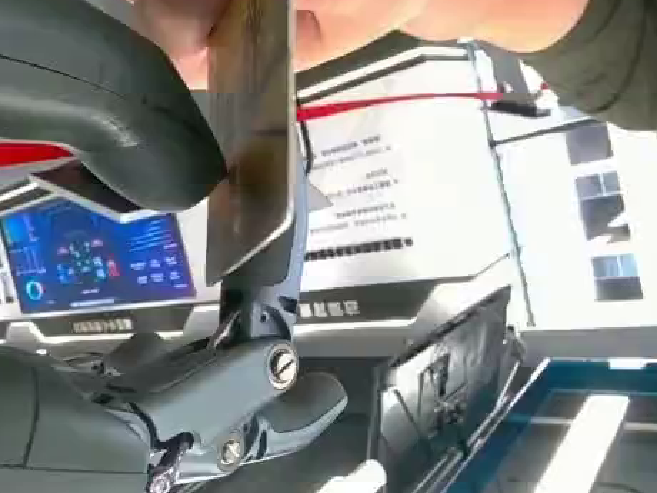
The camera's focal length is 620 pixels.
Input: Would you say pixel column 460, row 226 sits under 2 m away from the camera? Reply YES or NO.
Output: NO.
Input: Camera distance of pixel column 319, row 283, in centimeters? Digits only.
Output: 555.9
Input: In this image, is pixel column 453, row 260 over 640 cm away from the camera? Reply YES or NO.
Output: NO.
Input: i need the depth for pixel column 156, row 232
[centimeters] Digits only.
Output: 621.5
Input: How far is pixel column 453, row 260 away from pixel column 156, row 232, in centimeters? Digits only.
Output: 298.7
